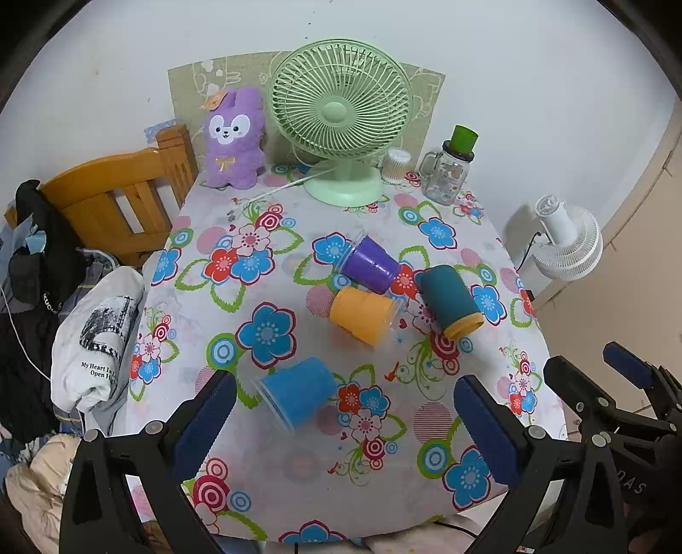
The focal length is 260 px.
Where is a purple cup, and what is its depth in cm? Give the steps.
Location: (365, 262)
Endpoints: (357, 282), (384, 248)
Apparent span = sqrt((384 - 357)^2 + (282 - 248)^2) = 43 px
Actual span ≈ 6.2 cm
Depth = focal length * actual span / apparent span = 260 * 6.2 / 43 = 37.5 cm
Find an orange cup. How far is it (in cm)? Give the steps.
Location: (365, 314)
Endpoints: (336, 297), (390, 325)
Apparent span = sqrt((390 - 336)^2 + (325 - 297)^2) = 61 px
Actual span ≈ 7.8 cm
Depth = focal length * actual span / apparent span = 260 * 7.8 / 61 = 33.2 cm
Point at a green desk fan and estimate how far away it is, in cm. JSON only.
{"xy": [339, 99], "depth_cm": 27.9}
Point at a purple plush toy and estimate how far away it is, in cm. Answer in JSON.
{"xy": [233, 128], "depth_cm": 40.2}
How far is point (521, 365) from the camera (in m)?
0.363
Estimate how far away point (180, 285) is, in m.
0.368
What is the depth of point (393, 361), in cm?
34.9
